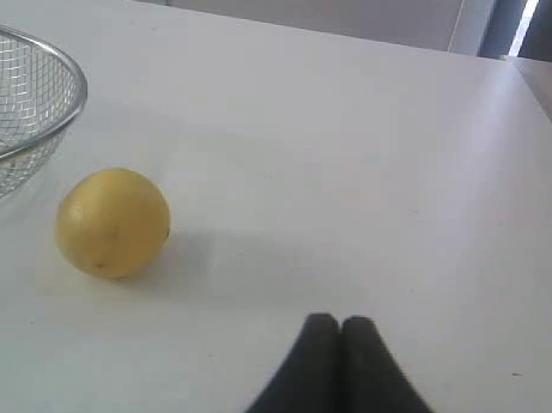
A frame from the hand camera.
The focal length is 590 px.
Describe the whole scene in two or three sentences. A round yellow object, which looks like a fruit, sits on a pale tabletop toward the left. Part of a wire mesh basket or strainer shows at the upper left edge. The dark, blurry tips of a gripper come in from the bottom, and the rest of the table is mostly bare.
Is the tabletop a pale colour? Yes, the tabletop is a pale, whitish colour.
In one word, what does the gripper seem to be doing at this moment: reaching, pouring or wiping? Reaching
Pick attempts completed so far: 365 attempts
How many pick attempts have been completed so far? So far, 365 attempts have been completed.
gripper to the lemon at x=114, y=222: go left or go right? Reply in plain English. Left.
